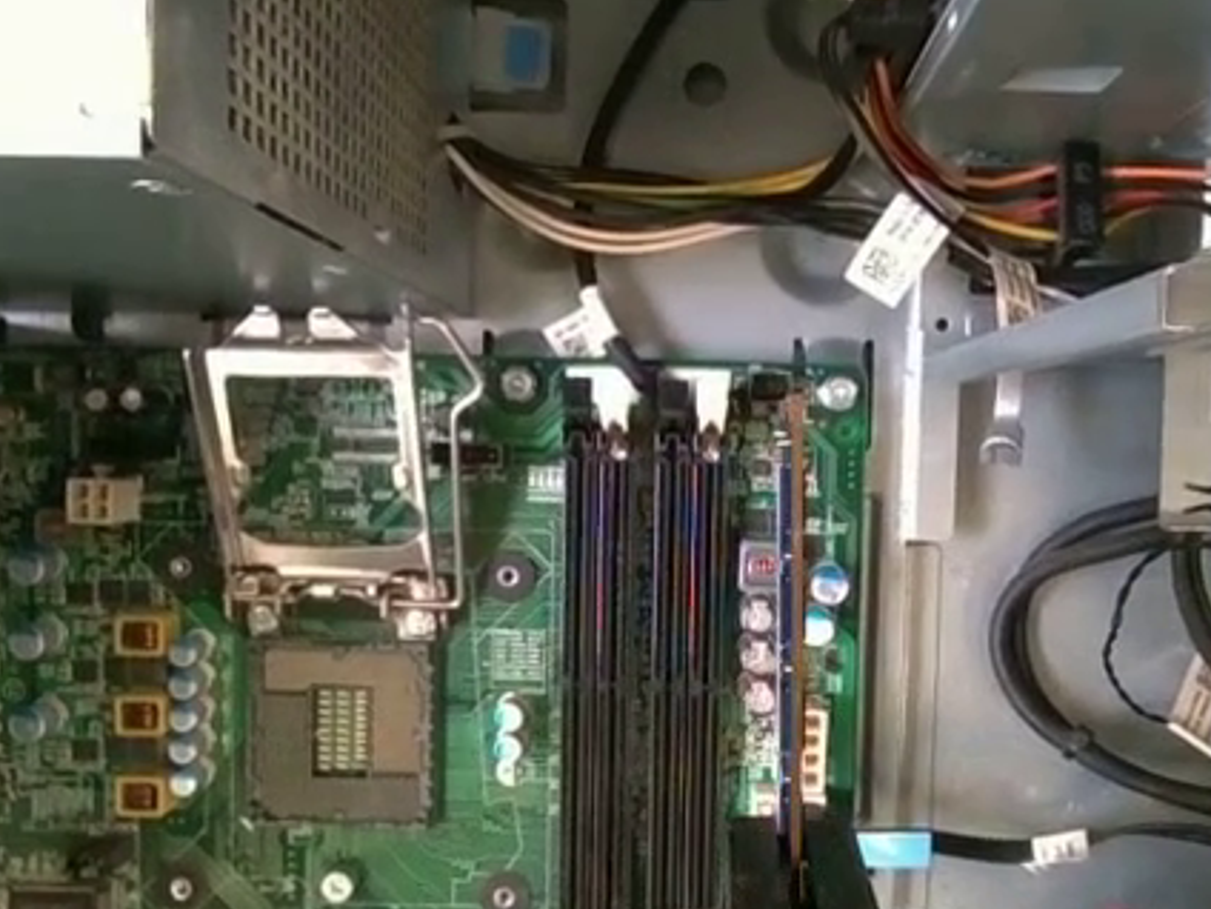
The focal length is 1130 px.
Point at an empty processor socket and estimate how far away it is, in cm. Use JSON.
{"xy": [341, 721], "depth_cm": 25.6}
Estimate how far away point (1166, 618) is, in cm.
27.2
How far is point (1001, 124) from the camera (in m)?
0.22
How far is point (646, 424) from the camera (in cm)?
24.4
